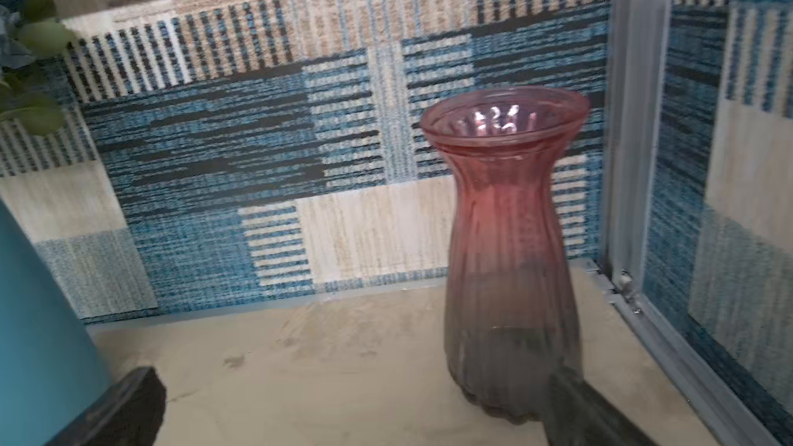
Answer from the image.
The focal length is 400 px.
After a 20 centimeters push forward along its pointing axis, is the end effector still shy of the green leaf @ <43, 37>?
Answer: yes
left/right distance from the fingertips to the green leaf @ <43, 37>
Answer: left: 0.293 meters
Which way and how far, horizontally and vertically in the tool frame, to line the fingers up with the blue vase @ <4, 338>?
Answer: left: 0.270 meters, down: 0.164 meters
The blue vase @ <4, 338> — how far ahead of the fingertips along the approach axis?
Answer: about 0.162 meters
